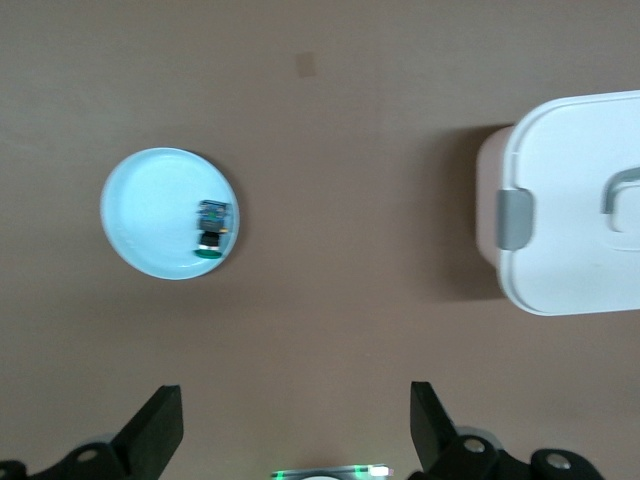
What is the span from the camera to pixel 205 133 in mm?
529

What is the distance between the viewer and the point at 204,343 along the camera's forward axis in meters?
0.60

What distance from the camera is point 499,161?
0.41 m

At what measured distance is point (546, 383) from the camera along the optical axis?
0.63 meters

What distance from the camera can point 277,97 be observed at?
20.47 inches

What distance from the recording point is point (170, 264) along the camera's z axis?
569 mm

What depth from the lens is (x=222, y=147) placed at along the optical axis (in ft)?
1.75

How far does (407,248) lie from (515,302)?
0.18 m

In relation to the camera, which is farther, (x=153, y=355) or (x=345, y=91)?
(x=153, y=355)

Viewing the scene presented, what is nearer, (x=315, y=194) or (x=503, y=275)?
(x=503, y=275)

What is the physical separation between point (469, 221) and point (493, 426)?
0.36m

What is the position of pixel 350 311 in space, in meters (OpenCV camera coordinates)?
(0.042, 0.103, 0.595)

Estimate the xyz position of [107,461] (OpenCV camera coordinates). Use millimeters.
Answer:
(-56, 57, 100)

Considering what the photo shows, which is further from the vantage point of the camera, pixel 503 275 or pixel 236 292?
pixel 236 292

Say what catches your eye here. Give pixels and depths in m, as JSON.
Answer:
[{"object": "box", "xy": [570, 200], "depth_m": 0.402}]

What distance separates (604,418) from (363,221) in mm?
537

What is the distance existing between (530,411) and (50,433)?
31.46 inches

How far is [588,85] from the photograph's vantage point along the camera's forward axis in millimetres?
524
